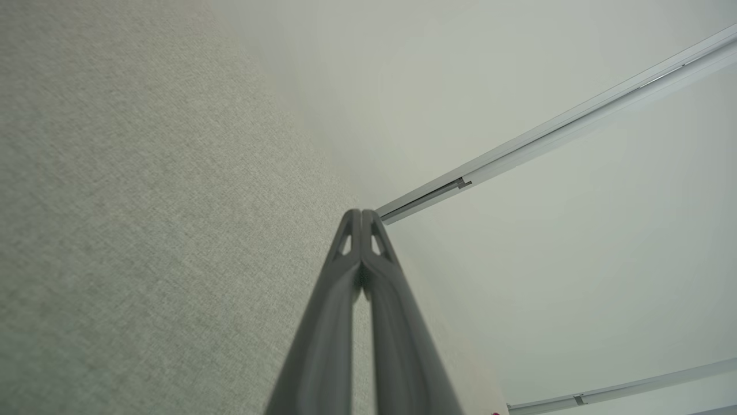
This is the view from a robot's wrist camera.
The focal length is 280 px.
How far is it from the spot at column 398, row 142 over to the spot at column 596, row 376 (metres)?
About 1.222 metres
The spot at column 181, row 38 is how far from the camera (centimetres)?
About 26.6 centimetres
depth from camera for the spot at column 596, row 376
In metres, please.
About 1.065 metres
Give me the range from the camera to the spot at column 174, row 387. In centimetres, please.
About 13.4 centimetres
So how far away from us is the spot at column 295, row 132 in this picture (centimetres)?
About 36.3 centimetres
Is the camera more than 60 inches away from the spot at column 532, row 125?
No
